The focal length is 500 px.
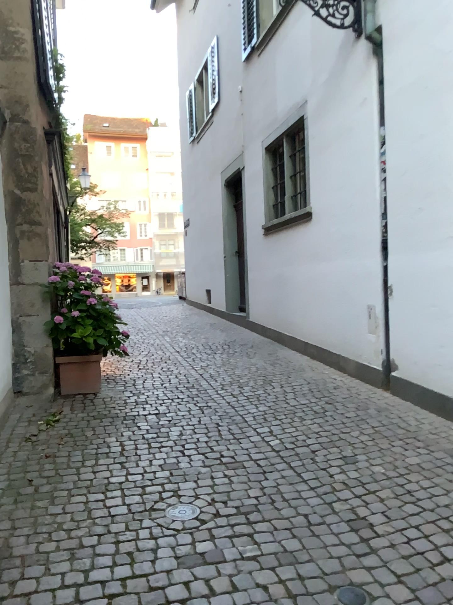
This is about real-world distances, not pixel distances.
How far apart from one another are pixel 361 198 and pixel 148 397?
2800 mm

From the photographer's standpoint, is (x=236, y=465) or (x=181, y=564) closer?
(x=181, y=564)

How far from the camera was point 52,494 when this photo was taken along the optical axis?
2867 millimetres

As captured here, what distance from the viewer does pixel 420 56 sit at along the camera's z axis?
396 cm

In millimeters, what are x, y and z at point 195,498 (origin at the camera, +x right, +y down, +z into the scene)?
(-167, 1140, 2822)

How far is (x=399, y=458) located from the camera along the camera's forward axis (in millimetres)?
3242

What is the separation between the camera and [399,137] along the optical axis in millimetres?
4211

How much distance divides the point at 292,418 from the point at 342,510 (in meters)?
1.49

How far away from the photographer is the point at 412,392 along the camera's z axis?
4.33m

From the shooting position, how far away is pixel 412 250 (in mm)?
4273

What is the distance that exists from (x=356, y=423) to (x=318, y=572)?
1.88 m

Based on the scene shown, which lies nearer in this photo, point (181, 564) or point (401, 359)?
point (181, 564)

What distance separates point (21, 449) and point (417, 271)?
341 centimetres

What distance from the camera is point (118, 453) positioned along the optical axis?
3449mm

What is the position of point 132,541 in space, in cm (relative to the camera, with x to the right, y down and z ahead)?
(-45, 117, 239)

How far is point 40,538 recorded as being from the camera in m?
2.41

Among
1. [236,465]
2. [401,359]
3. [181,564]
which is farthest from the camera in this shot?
[401,359]

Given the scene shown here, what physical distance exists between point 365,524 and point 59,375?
3.32 metres

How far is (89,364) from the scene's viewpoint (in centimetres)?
481

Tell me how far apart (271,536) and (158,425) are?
1.78 m

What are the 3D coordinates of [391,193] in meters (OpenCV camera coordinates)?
(1.45, -0.89, 4.36)

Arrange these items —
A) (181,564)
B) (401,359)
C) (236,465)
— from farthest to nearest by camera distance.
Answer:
(401,359) > (236,465) > (181,564)
